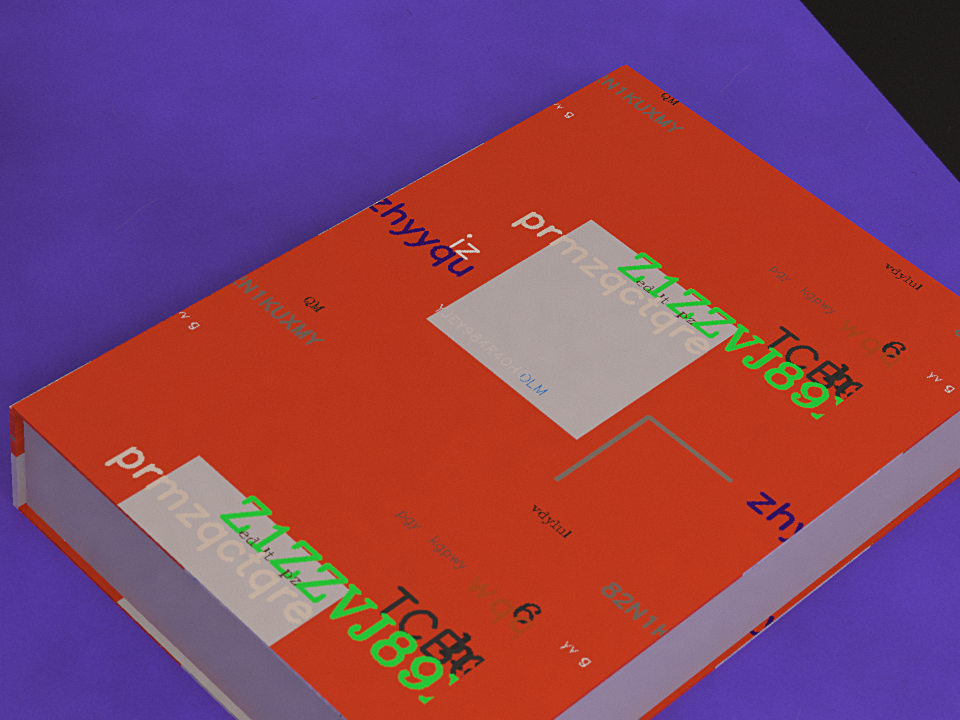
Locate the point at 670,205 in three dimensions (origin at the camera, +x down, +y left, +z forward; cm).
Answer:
(-3.8, -4.7, 59.3)

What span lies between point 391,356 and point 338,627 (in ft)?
0.262

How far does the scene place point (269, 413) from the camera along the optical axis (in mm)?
528

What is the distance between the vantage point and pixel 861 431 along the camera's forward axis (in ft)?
1.786

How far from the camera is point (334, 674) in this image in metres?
0.480

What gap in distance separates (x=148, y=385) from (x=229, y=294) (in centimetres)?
3.5

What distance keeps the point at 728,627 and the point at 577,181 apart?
127 mm

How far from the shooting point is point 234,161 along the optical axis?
2.092 ft

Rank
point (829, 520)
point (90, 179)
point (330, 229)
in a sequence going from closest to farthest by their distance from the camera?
point (829, 520)
point (330, 229)
point (90, 179)

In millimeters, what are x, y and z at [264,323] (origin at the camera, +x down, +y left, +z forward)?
(-8, 50, 548)

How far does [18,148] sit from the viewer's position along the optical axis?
632mm

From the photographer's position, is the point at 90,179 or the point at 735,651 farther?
the point at 90,179

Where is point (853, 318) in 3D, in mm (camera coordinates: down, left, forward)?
(-10, -90, 571)

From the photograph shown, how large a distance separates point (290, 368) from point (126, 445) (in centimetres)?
4.4

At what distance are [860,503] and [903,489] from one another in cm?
2.2

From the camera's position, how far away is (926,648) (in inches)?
21.47

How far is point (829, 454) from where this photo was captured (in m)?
0.538

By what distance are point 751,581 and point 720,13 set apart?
24.0 cm

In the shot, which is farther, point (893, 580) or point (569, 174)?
point (569, 174)

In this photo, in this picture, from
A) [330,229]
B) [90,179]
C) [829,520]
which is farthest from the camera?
[90,179]

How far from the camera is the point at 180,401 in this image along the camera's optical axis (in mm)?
528

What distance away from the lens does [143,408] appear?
525 millimetres

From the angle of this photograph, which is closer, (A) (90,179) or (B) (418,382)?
(B) (418,382)
